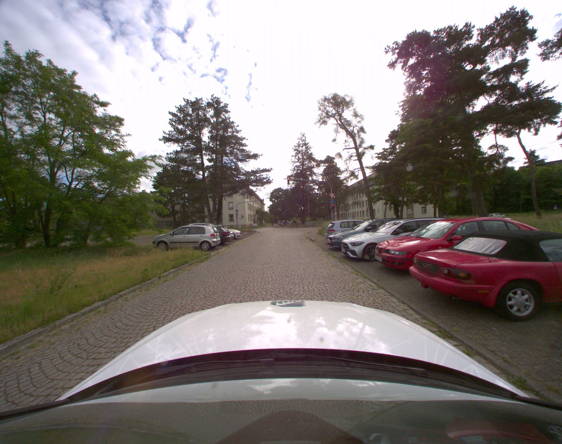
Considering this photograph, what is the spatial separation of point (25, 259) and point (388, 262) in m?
13.6

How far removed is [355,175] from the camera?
29863 millimetres

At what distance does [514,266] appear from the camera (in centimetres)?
311

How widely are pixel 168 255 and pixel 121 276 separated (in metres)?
3.01

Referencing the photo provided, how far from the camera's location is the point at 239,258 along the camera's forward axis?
9070 millimetres

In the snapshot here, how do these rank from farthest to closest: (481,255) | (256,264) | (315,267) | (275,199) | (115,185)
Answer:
1. (275,199)
2. (115,185)
3. (256,264)
4. (315,267)
5. (481,255)

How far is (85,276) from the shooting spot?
21.3 feet

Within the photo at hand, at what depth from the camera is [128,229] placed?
10390 mm

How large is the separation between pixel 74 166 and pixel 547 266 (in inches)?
642

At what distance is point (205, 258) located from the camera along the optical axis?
969cm

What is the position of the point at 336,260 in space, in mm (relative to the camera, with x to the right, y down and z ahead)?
(2042, 1545, 8303)

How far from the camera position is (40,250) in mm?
10861

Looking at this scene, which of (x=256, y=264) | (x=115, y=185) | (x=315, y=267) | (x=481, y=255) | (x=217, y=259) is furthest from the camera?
(x=115, y=185)

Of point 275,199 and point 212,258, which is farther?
point 275,199

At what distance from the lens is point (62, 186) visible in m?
11.6

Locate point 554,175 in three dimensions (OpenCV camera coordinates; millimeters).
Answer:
(85891, -14219, 66993)

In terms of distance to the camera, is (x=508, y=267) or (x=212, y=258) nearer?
(x=508, y=267)

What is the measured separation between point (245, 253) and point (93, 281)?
5.69 metres

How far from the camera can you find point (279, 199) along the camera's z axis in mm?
69788

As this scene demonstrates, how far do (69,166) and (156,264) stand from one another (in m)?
7.96

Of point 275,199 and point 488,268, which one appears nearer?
point 488,268

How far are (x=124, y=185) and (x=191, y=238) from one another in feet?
13.7

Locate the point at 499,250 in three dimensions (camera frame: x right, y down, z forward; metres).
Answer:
(3.50, 0.47, 3.43)
